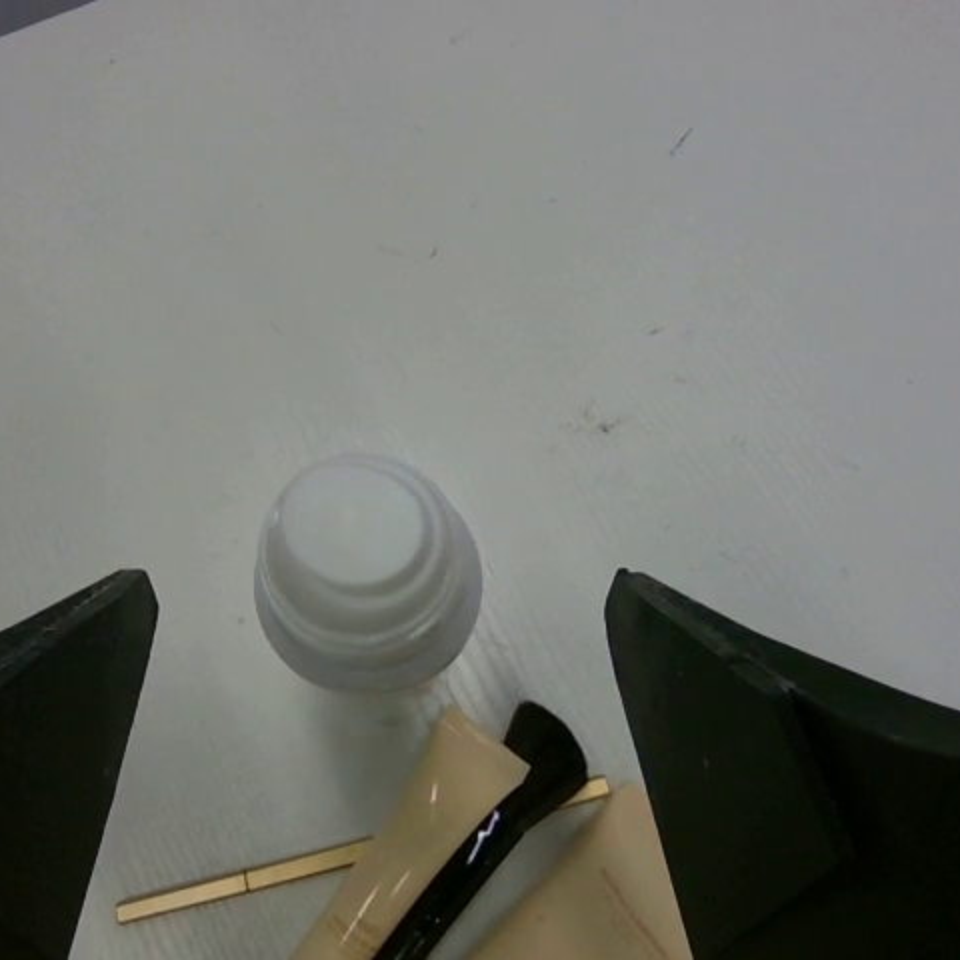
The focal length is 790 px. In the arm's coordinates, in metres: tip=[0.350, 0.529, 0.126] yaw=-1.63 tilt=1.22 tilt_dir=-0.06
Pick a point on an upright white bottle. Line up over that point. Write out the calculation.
Upright white bottle: pixel (371, 573)
Where the gripper would land: (375, 587)
Offset right in the picture ~ 0.000 m
Offset up in the picture ~ -0.007 m
Picture right, in the arm's axes = (cos(yaw), sin(yaw)) = (cos(-1.63), sin(-1.63)) = (-0.059, -0.998)
Picture up, in the arm's axes = (-sin(yaw), cos(yaw)) = (0.998, -0.059)
Move = offset right * picture right + offset up * picture up = 0.000 * (-0.059, -0.998) + (-0.007) * (0.998, -0.059) = (-0.007, 0.000) m
Target = tip + move = (0.350, 0.529) + (-0.007, 0.000) = (0.343, 0.529) m
Distance to move = sqrt((-0.007)**2 + 0.000**2) = 0.007 m
Lined up to begin with (within 0.02 m)? 0.007 < 0.02, so yes
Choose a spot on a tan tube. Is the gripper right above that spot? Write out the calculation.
Tan tube: pixel (411, 841)
Where the gripper would land: (375, 587)
Offset right in the picture ~ 0.008 m
Offset up in the picture ~ -0.052 m
Picture right, in the arm's axes = (cos(yaw), sin(yaw)) = (cos(-1.63), sin(-1.63)) = (-0.059, -0.998)
Picture up, in the arm's axes = (-sin(yaw), cos(yaw)) = (0.998, -0.059)
Move = offset right * picture right + offset up * picture up = 0.008 * (-0.059, -0.998) + (-0.052) * (0.998, -0.059) = (-0.052, -0.005) m
Target = tip + move = (0.350, 0.529) + (-0.052, -0.005) = (0.298, 0.524) m
Distance to move = sqrt((-0.052)**2 + (-0.005)**2) = 0.052 m
Lined up (within 0.02 m)? 0.052 >= 0.02, so no
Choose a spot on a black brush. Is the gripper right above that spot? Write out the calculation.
Black brush: pixel (523, 801)
Where the gripper would land: (375, 587)
Offset right in the picture ~ 0.041 m
Offset up in the picture ~ -0.041 m
Picture right, in the arm's axes = (cos(yaw), sin(yaw)) = (cos(-1.63), sin(-1.63)) = (-0.059, -0.998)
Picture up, in the arm's axes = (-sin(yaw), cos(yaw)) = (0.998, -0.059)
Move = offset right * picture right + offset up * picture up = 0.041 * (-0.059, -0.998) + (-0.041) * (0.998, -0.059) = (-0.043, -0.038) m
Target = tip + move = (0.350, 0.529) + (-0.043, -0.038) = (0.307, 0.491) m
Distance to move = sqrt((-0.043)**2 + (-0.038)**2) = 0.057 m
Lined up (within 0.02 m)? 0.057 >= 0.02, so no
